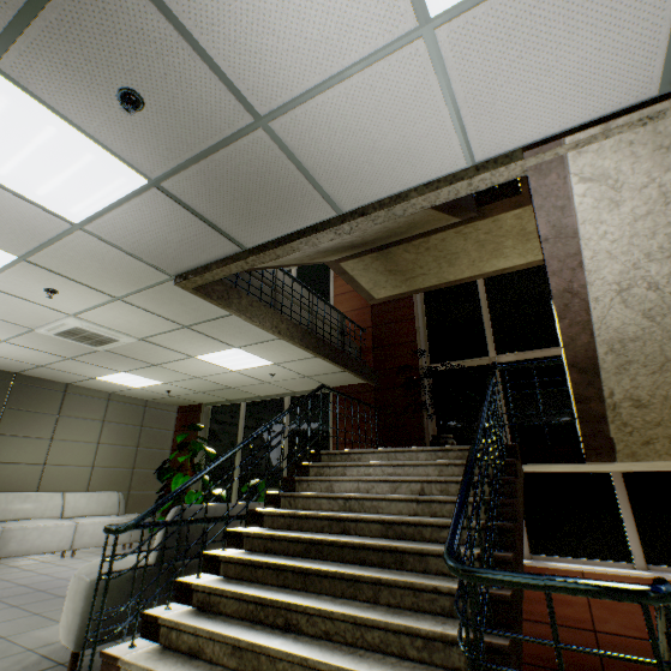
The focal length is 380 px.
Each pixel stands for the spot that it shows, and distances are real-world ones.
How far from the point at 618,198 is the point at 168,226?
10.7 ft

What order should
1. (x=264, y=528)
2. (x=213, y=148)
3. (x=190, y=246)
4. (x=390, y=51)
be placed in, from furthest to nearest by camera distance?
1. (x=264, y=528)
2. (x=190, y=246)
3. (x=213, y=148)
4. (x=390, y=51)

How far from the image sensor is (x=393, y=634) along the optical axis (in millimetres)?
2489

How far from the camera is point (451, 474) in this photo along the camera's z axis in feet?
13.9

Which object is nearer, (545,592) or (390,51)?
(545,592)

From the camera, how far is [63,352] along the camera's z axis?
6.30m

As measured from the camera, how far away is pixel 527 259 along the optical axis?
22.7 ft

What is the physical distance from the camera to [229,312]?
15.1 ft

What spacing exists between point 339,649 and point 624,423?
300 cm

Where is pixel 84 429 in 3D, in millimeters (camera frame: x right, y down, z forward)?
(-5635, 2079, 8514)

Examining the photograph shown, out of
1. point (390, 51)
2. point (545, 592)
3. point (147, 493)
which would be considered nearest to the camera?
point (545, 592)

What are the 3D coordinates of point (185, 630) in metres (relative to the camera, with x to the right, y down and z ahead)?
(-1.12, 2.18, 2.90)

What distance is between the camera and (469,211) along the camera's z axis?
498 cm

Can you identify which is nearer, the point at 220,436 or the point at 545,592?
the point at 545,592

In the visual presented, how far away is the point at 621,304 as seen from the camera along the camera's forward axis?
9.43 feet

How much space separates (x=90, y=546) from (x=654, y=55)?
1011cm

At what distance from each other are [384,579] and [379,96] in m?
3.17

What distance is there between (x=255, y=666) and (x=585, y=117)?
13.0 feet

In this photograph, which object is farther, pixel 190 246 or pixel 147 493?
pixel 147 493

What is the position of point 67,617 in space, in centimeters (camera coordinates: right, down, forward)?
(-212, 222, 306)

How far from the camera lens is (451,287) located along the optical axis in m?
8.01

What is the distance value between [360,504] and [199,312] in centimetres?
293

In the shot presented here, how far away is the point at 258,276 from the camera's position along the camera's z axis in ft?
18.6
